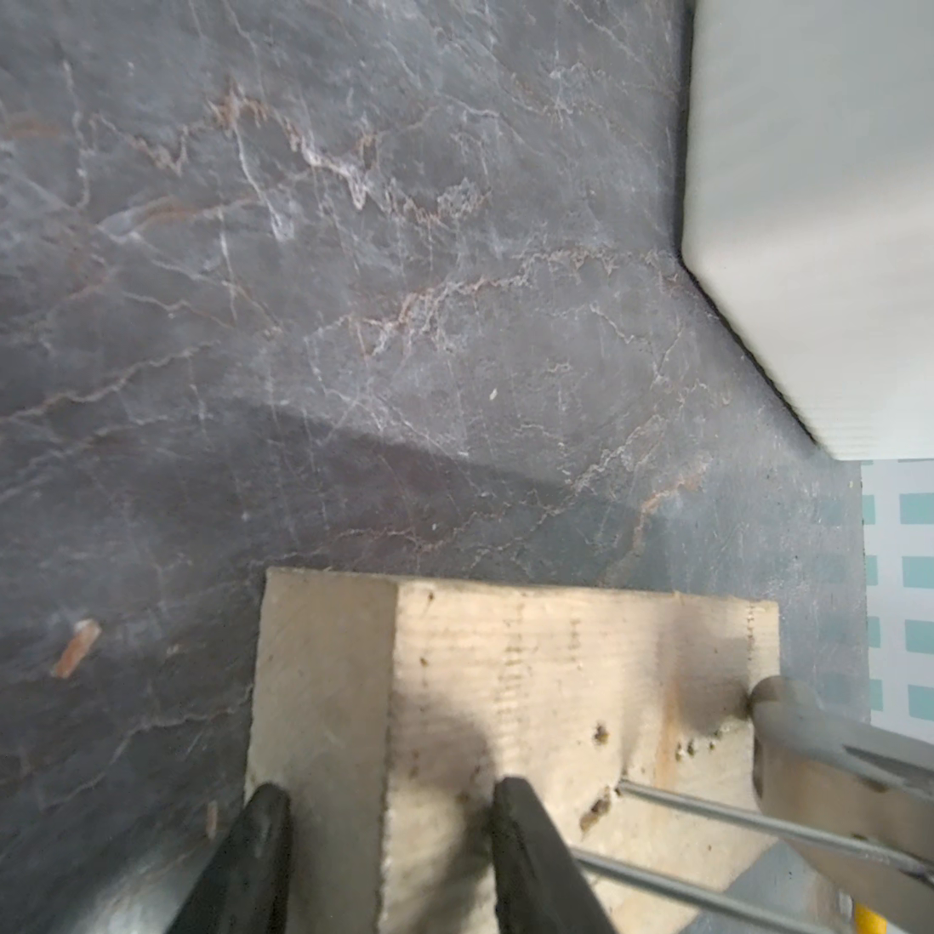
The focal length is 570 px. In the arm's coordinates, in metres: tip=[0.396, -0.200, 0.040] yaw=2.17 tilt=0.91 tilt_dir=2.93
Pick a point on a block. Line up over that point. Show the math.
Block: at (534, 652)
Going straight down, the gripper lands at: (387, 818)
Error right in the picture: about 0.026 m
Error up in the picture: about 0.025 m
Picture right, in the arm's axes = (cos(yaw), sin(yaw)) = (cos(2.17), sin(2.17)) = (-0.564, 0.826)
Picture up, in the arm's axes = (-sin(yaw), cos(yaw)) = (-0.826, -0.564)
Move = error right * picture right + error up * picture up = 0.026 * (-0.564, 0.826) + 0.025 * (-0.826, -0.564) = (-0.035, 0.007) m
Target = tip + move = (0.396, -0.200) + (-0.035, 0.007) = (0.361, -0.193) m
Distance to move = sqrt((-0.035)^2 + 0.007^2) = 0.036 m
Lined up before moving (within 0.02 m)? 0.036 >= 0.02, so no
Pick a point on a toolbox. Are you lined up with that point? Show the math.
Toolbox: at (887, 223)
Going straight down, the gripper lands at: (387, 818)
Error right in the picture: about 0.201 m
Error up in the picture: about 0.154 m
Picture right, in the arm's axes = (cos(yaw), sin(yaw)) = (cos(2.17), sin(2.17)) = (-0.564, 0.826)
Picture up, in the arm's axes = (-sin(yaw), cos(yaw)) = (-0.826, -0.564)
Move = error right * picture right + error up * picture up = 0.201 * (-0.564, 0.826) + 0.154 * (-0.826, -0.564) = (-0.241, 0.079) m
Target = tip + move = (0.396, -0.200) + (-0.241, 0.079) = (0.155, -0.121) m
Distance to move = sqrt((-0.241)^2 + 0.079^2) = 0.254 m
Lined up (within 0.02 m)? 0.254 >= 0.02, so no
